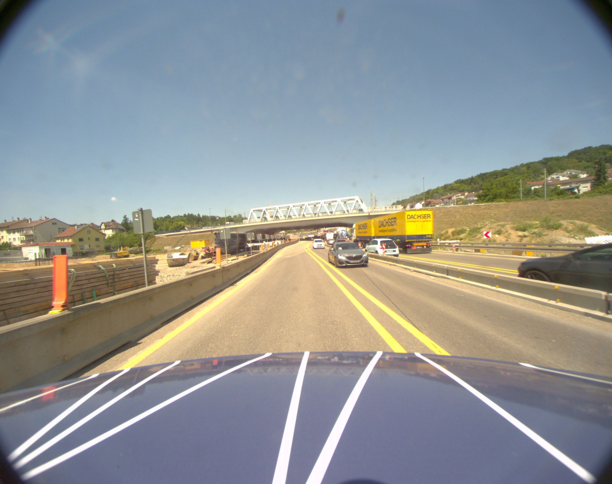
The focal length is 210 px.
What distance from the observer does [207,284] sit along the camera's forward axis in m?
6.66

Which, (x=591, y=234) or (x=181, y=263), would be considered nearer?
(x=181, y=263)

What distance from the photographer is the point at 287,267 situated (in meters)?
14.5

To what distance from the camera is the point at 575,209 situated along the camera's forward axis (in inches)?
1581

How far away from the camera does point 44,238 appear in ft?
259

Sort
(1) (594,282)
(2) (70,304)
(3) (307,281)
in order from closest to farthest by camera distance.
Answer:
(1) (594,282) → (2) (70,304) → (3) (307,281)

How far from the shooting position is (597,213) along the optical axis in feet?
124

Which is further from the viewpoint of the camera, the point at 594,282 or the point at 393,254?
the point at 393,254

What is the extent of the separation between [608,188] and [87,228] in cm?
15367

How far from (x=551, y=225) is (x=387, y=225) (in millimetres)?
22204

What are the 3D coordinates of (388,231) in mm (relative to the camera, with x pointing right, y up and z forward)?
(8592, 1416, 22602)

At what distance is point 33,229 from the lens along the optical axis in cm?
7915

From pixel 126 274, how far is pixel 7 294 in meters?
2.71

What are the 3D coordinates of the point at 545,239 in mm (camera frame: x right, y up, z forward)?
(28598, 648, 25774)

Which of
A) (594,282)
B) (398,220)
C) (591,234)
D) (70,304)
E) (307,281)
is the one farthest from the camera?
(591,234)

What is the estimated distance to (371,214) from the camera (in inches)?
2463

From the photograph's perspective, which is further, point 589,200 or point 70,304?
point 589,200

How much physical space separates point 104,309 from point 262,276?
8147 mm

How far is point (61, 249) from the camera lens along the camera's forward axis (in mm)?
47747

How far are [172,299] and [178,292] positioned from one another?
0.84 feet

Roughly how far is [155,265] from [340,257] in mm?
9024

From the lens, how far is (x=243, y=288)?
8.34 m

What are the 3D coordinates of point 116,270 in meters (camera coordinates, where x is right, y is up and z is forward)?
(-6.15, -0.83, 6.93)
